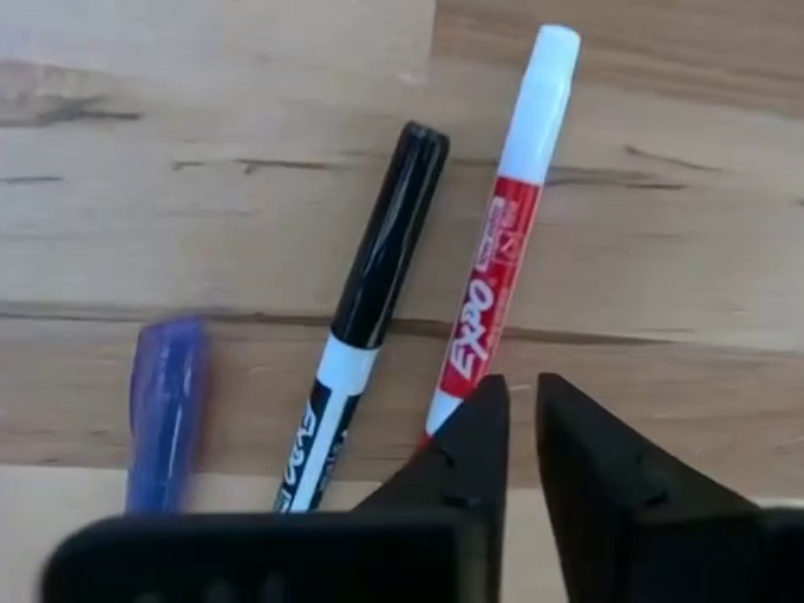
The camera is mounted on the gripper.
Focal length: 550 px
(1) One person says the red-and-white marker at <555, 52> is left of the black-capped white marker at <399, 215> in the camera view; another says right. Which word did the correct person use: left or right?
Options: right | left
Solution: right
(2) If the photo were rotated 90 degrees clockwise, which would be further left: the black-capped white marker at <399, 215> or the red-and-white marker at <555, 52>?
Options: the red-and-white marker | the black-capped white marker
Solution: the black-capped white marker
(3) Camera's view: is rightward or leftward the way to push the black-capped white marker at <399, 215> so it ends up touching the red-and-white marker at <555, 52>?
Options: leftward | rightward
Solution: rightward
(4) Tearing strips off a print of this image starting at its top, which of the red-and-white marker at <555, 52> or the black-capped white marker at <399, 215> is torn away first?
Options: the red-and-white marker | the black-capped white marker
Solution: the red-and-white marker
